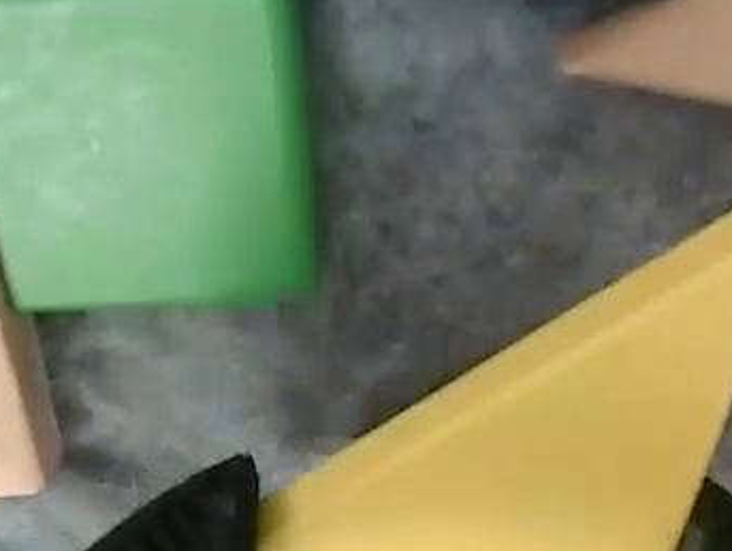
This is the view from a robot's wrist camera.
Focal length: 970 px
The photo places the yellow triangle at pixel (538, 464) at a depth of 108 millimeters.
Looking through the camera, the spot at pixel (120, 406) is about 125 millimeters away.
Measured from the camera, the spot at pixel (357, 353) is 120 millimeters away.
